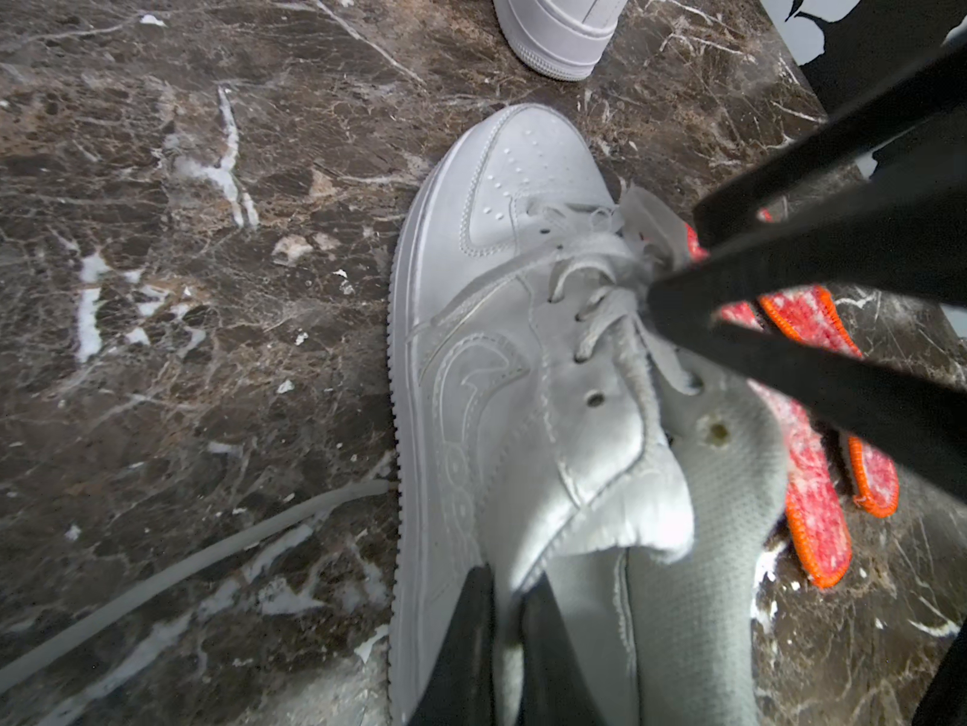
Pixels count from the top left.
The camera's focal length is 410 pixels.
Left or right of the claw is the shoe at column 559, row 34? right
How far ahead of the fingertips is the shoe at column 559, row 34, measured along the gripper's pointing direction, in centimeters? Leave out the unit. 25.7
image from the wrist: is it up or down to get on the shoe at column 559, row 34 up
